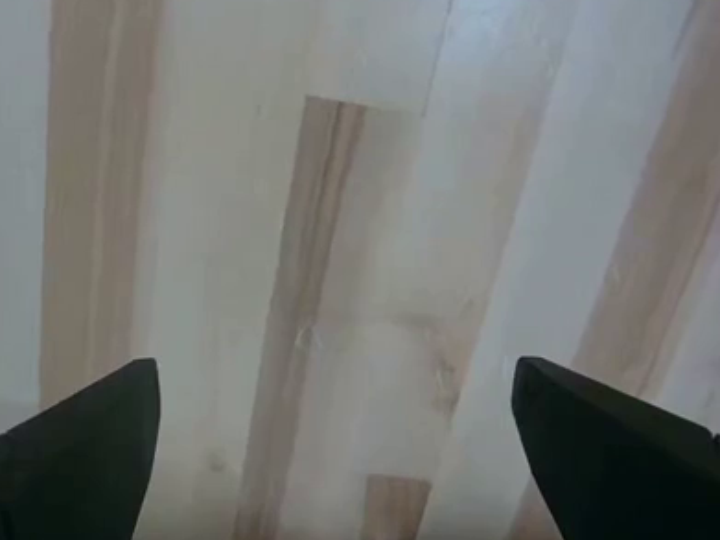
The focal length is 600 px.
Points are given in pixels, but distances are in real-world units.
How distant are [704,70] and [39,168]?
0.801 ft

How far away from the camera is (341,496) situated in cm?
27.4

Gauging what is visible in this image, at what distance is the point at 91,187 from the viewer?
21.1 centimetres

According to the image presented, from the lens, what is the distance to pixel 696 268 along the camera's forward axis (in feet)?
0.852

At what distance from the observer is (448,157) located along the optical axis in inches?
8.99

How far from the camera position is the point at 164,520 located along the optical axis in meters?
0.265

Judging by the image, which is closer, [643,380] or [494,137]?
[494,137]

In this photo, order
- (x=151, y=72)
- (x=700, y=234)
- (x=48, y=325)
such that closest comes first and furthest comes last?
1. (x=151, y=72)
2. (x=48, y=325)
3. (x=700, y=234)

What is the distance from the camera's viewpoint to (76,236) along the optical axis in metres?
0.216

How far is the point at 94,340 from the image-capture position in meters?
0.231

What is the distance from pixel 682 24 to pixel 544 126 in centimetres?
5.6

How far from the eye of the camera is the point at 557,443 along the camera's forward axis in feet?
0.317

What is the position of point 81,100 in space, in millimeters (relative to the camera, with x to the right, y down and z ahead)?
(-99, -60, 201)

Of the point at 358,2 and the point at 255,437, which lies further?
the point at 255,437

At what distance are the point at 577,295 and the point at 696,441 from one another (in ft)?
0.602

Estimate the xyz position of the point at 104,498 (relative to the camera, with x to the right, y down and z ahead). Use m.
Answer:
(-0.035, 0.031, 0.077)

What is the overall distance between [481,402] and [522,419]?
0.163 meters

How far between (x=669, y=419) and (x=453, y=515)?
223 millimetres

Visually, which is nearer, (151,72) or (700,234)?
(151,72)

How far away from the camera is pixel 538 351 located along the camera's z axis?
26.2 cm

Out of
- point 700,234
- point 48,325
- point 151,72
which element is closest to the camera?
point 151,72

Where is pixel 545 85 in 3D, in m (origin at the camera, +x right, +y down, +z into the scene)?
(0.066, -0.066, 0.225)

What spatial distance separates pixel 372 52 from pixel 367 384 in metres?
0.132
